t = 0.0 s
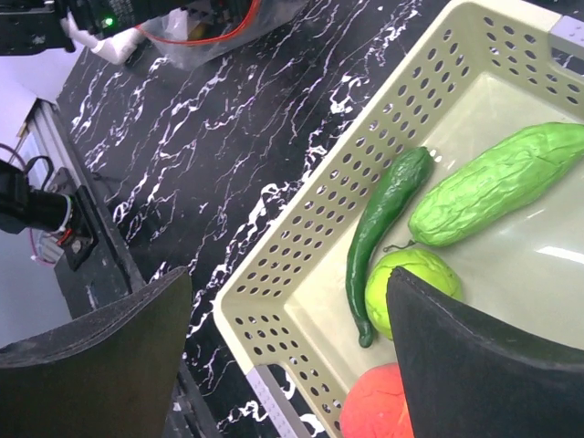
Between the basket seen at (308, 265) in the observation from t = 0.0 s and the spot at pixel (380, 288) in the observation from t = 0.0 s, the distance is 10 cm.
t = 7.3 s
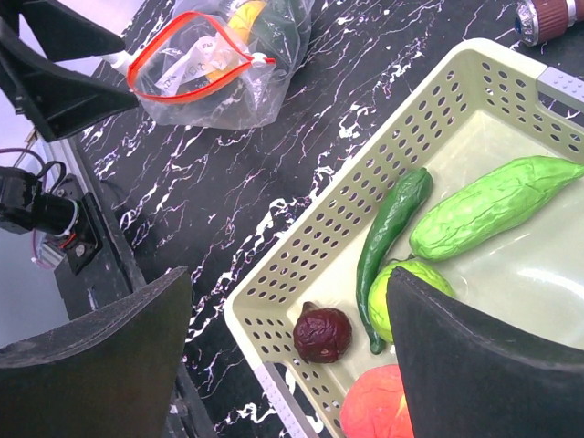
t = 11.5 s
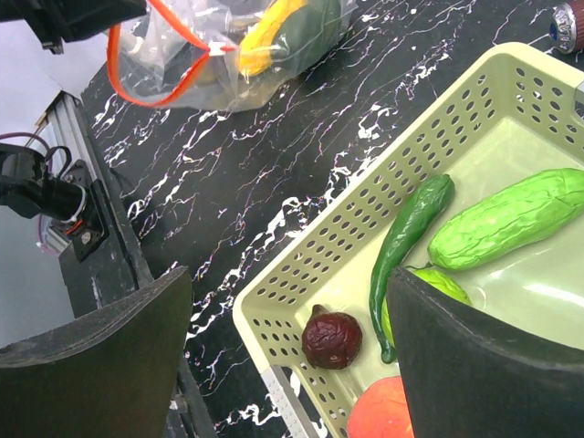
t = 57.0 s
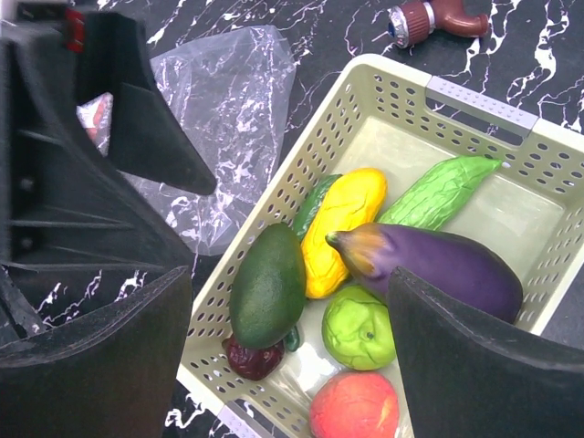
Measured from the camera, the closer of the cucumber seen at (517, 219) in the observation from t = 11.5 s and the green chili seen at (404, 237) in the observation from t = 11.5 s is the cucumber.
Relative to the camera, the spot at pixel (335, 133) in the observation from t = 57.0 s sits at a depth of 35 cm.
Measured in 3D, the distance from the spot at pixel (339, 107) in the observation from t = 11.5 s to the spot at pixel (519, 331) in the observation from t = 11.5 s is 38 cm.
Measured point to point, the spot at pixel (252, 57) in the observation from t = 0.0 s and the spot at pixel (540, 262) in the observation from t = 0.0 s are 37 cm apart.
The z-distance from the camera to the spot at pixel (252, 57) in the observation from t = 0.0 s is 47 cm.
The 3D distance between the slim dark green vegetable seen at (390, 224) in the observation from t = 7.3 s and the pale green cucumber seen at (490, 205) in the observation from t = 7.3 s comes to 8 cm.
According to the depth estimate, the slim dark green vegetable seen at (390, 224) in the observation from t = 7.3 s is 34 cm from the camera.
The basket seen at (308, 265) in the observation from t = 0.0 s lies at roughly 35 cm from the camera.
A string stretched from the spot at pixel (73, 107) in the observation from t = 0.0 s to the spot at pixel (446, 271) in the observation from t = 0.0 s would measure 72 cm.
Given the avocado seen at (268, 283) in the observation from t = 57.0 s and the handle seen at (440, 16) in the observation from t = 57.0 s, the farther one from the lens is the handle.
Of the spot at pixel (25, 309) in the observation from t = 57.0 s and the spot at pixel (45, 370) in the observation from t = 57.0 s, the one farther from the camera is the spot at pixel (25, 309) in the observation from t = 57.0 s.
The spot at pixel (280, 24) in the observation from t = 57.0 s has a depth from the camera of 45 cm.
